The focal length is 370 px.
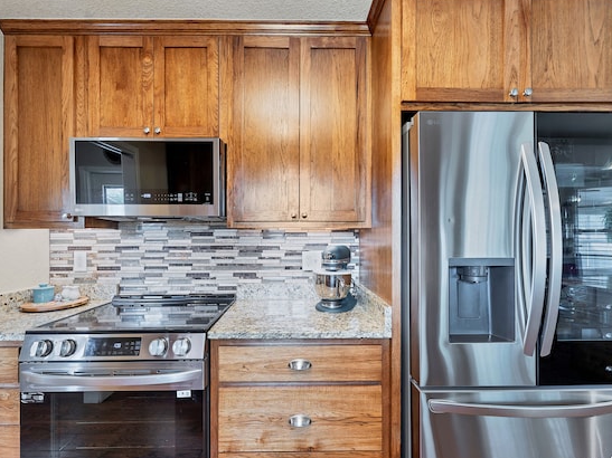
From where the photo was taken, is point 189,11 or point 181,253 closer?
point 189,11

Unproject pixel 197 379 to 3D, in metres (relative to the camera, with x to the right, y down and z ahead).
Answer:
(-0.42, 0.59, 1.44)

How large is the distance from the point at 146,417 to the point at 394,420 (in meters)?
0.99

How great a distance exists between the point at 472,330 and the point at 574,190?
0.64m

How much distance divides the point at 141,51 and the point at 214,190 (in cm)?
83

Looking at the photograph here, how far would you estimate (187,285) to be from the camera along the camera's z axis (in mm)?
2176

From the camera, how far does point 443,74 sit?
4.87ft

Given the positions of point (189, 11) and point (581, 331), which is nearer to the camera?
point (581, 331)

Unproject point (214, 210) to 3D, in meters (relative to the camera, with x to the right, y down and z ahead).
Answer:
(-0.43, -0.09, 1.74)

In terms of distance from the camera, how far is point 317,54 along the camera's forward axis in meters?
1.90

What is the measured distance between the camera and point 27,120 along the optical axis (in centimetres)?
185

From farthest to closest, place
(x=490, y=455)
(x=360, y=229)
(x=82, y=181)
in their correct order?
(x=360, y=229), (x=82, y=181), (x=490, y=455)

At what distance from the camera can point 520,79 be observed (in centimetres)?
149

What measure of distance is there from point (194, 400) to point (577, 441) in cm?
144

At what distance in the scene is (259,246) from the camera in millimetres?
2200

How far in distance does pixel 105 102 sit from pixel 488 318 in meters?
2.03

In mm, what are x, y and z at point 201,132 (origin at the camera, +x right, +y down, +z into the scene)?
(-527, -489, 1868)

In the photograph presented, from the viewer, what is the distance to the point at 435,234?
136 cm

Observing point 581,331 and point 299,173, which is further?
point 299,173

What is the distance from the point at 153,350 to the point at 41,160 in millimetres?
1180

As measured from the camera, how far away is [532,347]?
133cm

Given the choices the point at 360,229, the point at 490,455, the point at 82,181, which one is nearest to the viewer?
the point at 490,455

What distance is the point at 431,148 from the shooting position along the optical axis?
137cm
